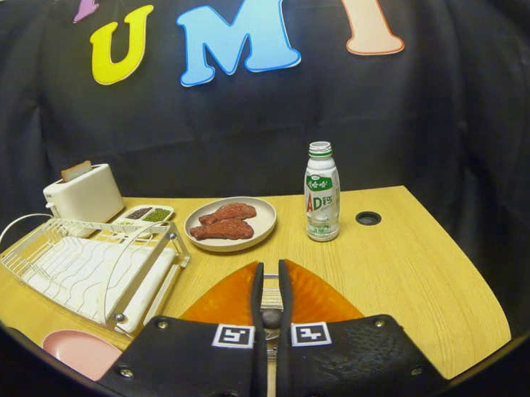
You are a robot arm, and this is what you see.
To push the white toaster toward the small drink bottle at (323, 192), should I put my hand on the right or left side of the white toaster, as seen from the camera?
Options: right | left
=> left
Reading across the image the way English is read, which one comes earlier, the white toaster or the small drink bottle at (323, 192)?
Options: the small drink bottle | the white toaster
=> the white toaster
